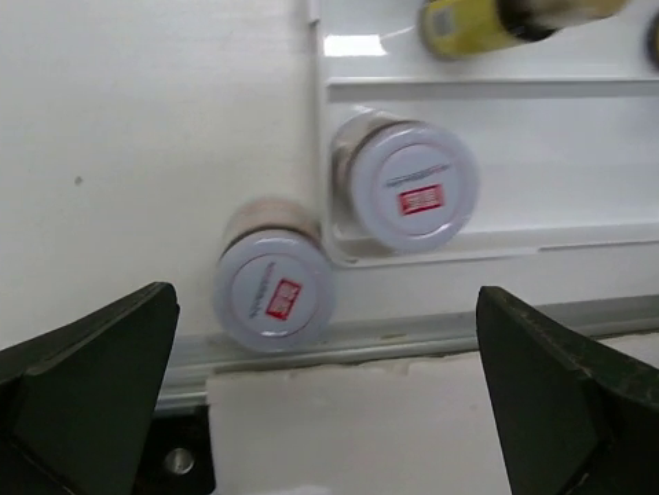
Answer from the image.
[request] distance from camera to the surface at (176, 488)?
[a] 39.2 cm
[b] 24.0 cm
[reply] [a]
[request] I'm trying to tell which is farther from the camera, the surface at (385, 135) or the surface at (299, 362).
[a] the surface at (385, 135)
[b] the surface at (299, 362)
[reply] [b]
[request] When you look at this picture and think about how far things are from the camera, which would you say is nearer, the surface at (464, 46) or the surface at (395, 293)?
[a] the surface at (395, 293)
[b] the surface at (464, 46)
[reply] [b]
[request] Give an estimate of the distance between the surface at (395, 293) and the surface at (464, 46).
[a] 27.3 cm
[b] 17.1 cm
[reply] [b]
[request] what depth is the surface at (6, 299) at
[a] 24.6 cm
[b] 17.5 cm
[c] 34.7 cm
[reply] [c]
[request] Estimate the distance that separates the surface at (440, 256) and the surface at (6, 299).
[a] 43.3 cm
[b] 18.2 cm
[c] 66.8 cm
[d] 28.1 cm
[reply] [d]
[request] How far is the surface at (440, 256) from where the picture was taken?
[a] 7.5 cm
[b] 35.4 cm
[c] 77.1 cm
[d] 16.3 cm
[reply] [b]
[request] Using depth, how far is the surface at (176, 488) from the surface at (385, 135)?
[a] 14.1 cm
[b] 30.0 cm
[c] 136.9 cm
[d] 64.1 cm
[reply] [b]
